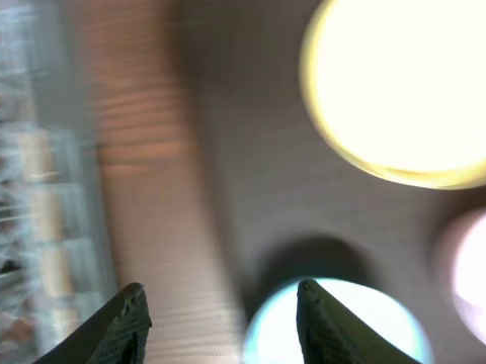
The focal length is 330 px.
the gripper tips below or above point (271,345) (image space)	above
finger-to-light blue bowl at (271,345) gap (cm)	22.1
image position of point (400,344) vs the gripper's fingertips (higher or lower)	lower
